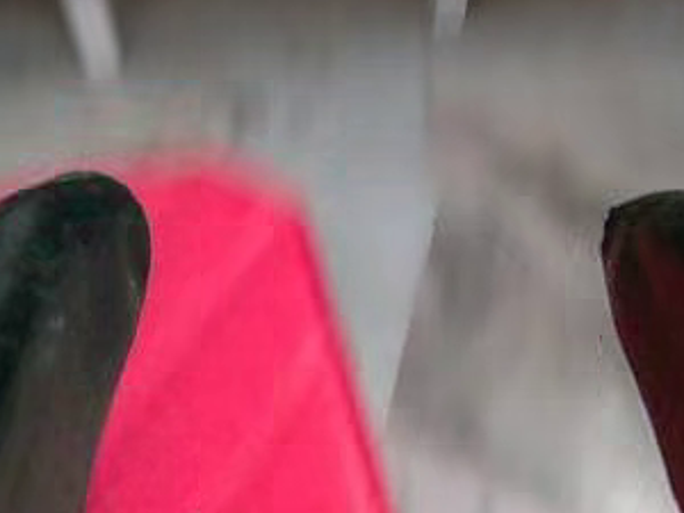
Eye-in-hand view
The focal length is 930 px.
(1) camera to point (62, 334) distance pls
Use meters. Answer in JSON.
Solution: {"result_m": 0.072}
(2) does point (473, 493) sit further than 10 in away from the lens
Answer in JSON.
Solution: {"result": true}
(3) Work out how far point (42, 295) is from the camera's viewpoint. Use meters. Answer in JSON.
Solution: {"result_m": 0.070}
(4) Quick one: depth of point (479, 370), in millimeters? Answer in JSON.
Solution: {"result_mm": 827}
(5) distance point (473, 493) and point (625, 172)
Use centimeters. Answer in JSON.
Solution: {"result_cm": 36.9}
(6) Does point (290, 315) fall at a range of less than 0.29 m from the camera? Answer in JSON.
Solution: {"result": false}
